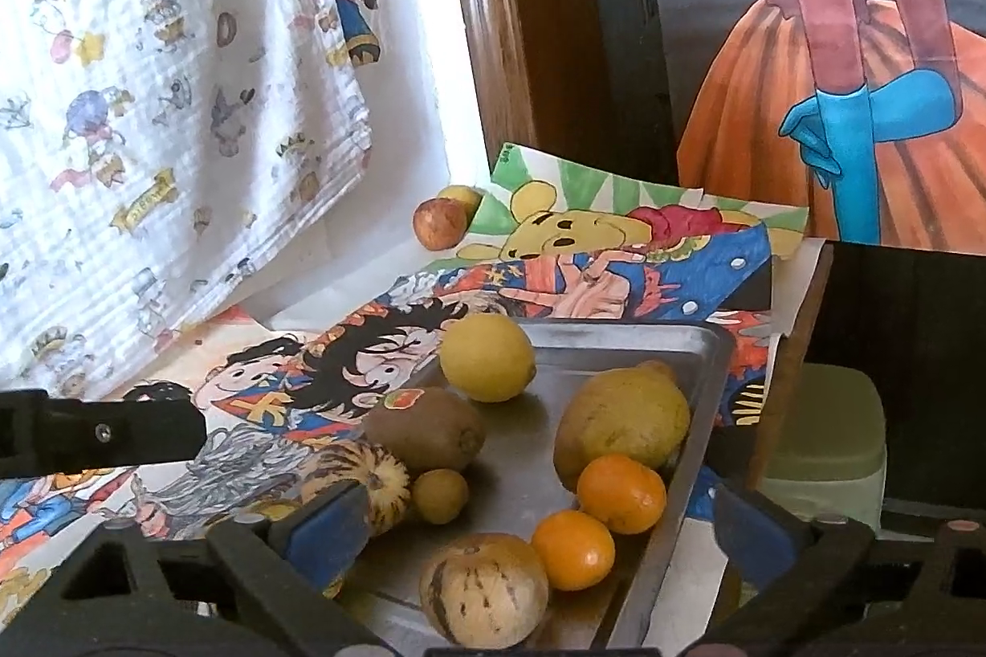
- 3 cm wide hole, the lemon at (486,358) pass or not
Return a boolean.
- False
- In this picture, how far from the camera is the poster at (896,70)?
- 62.3 cm
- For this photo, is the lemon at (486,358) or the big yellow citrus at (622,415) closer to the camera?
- The big yellow citrus
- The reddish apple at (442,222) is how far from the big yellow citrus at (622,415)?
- 47.0 cm
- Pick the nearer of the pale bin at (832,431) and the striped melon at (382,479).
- The striped melon
